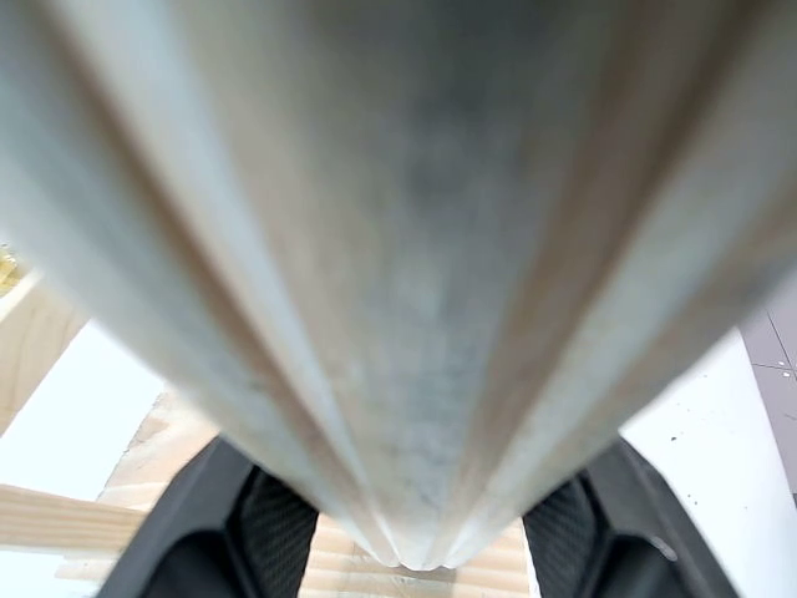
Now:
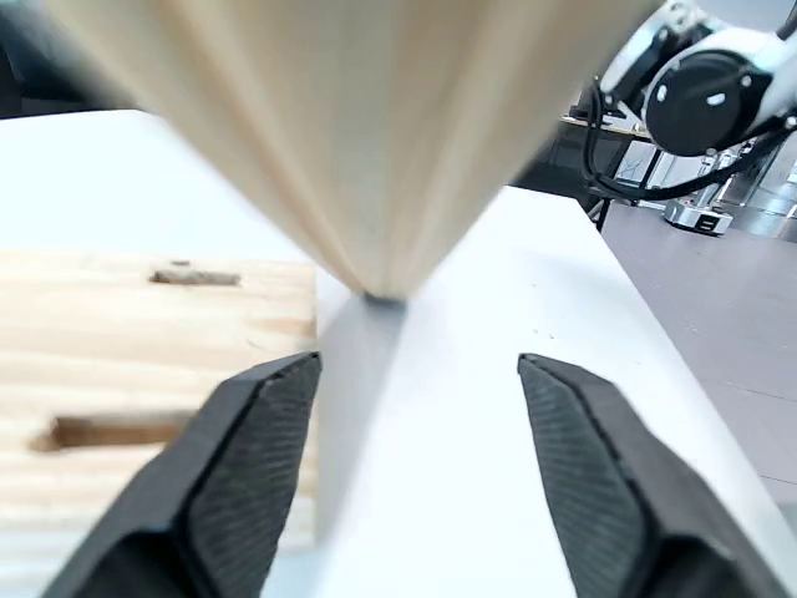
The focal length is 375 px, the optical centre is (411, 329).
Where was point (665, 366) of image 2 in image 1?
[736, 357]
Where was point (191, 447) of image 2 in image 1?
on the gripper
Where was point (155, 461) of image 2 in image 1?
on the gripper
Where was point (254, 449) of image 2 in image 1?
on the gripper
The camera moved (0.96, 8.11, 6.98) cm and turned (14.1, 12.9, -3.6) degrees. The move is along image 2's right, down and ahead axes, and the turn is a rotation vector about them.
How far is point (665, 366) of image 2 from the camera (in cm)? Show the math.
Match in image 1: (736, 357)
Lens distortion: small
Without the rotation = (736, 357) rotated by (-14.1, -12.9, 3.6) degrees = (618, 459)
Shift in y = 459 - 366 = 93 px
Pixels from centre = 459 - 329 = 130 px
Depth = (focal length * move down - pixels from centre * move ahead) / shift = (375 * 8.11 - 130 * 6.98) / 93 = (3041.25 - 907.4) / 93 = 2133.85 / 93 = 22.9 cm
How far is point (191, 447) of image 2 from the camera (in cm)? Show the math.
Match in image 1: it moves with the camera, so can't triangulate
Depth by eye: about 5.9 cm
